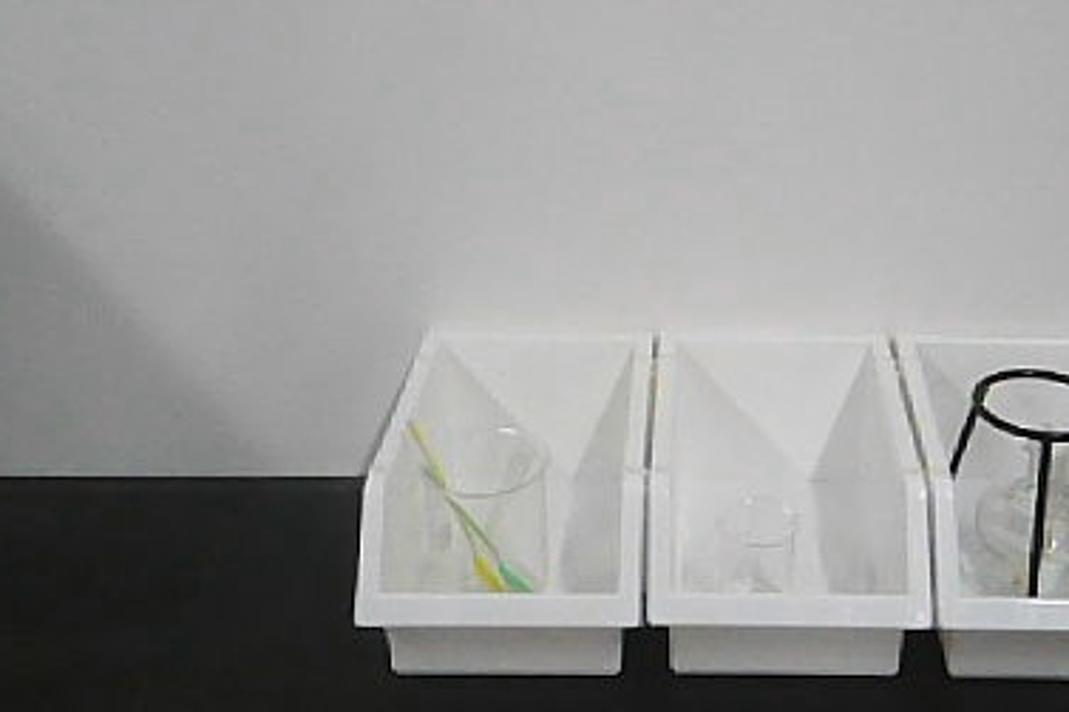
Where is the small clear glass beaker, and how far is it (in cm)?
(761, 500), 96.1 cm
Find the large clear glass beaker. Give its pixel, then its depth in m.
(477, 489), 0.953 m
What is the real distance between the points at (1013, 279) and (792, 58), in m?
0.21
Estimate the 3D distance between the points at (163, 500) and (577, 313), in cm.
32.6
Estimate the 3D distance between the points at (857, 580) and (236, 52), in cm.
50.8
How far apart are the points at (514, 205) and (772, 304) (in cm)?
18.3
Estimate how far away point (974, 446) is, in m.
0.95
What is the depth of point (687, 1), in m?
0.85
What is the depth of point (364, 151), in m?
0.89
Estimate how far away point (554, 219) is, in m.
0.91
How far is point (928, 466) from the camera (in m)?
0.79
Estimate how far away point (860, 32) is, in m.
0.86
